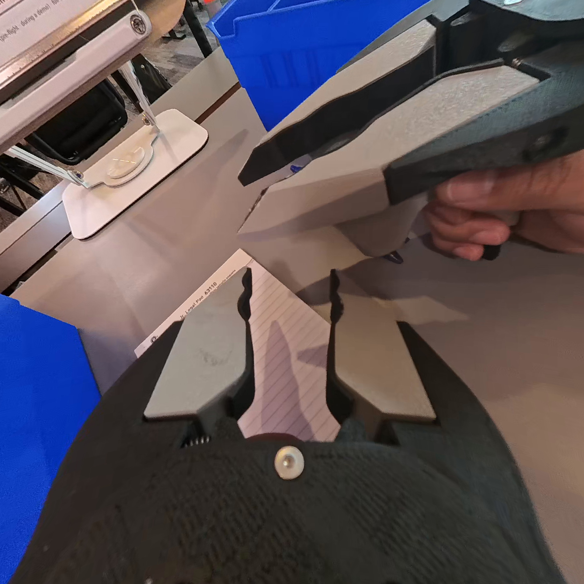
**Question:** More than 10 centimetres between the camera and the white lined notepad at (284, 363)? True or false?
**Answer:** true

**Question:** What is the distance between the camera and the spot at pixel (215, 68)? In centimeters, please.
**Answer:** Relative to the camera, the spot at pixel (215, 68) sits at a depth of 43.0 centimetres.

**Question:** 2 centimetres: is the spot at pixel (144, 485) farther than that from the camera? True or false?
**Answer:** true

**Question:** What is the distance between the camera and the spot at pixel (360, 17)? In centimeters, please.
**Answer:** The camera sees the spot at pixel (360, 17) at a depth of 15.5 centimetres.

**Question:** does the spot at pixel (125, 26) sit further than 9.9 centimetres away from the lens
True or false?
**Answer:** true

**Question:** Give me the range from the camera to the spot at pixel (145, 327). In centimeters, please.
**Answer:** The scene depth at the spot at pixel (145, 327) is 22.5 centimetres.

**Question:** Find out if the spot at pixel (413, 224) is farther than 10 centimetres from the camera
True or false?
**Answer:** true

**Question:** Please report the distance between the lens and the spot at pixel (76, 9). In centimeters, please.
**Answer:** The depth of the spot at pixel (76, 9) is 19.9 centimetres.

